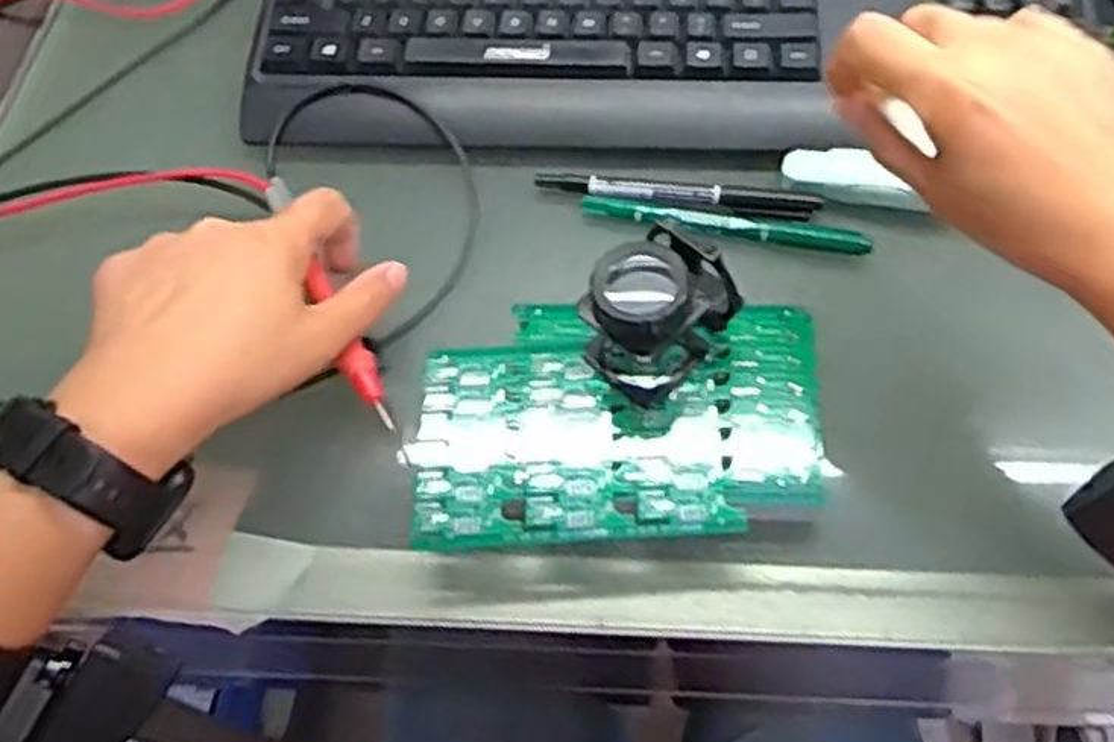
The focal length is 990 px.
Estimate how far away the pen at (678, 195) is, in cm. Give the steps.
Edges: (535, 181), (823, 208)
Real size across the view ≈ 14.1 cm
Size in pixels = √((823 - 535)² + (208 - 181)²) = 289 px
Depth = focal length × real size / size in pixels = 990 × 14.1 / 289 = 48.3 cm
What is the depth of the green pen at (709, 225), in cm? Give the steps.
Edges: (580, 202), (873, 246)
Real size across the view ≈ 14.1 cm
Size in pixels = √((873 - 580)² + (246 - 202)²) = 296 px
Depth = focal length × real size / size in pixels = 990 × 14.1 / 296 = 47.2 cm
